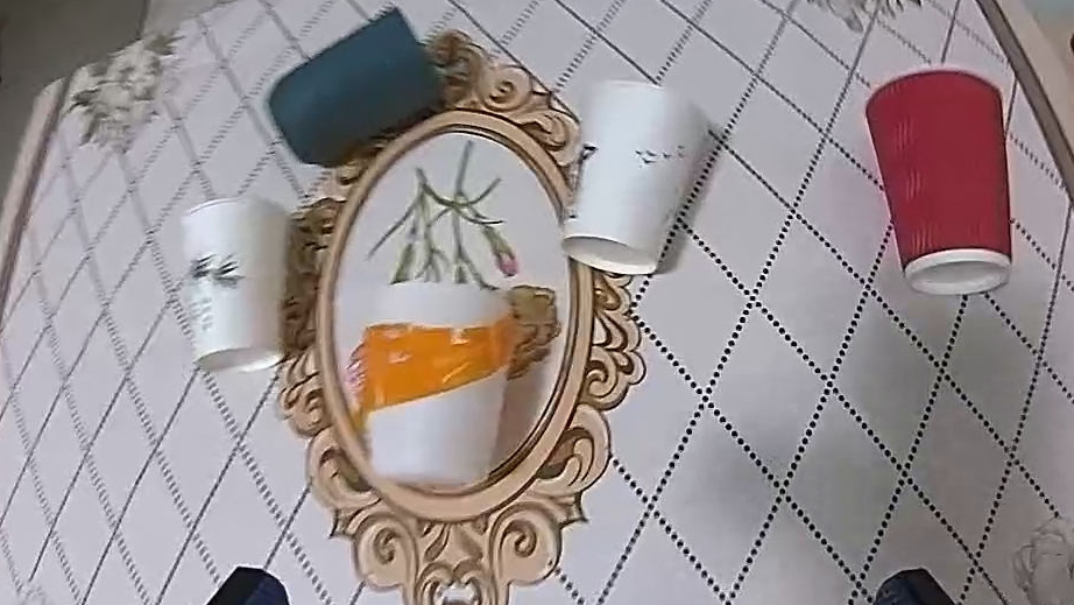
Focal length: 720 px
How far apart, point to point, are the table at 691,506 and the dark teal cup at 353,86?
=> Around 12.6 inches, point to point.
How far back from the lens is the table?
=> Estimated at 14.2 inches.
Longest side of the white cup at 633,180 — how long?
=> around 4.1 inches
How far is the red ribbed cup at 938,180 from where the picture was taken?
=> It's roughly 13.2 inches from the lens.
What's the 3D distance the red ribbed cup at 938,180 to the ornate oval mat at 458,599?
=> approx 13.3 inches
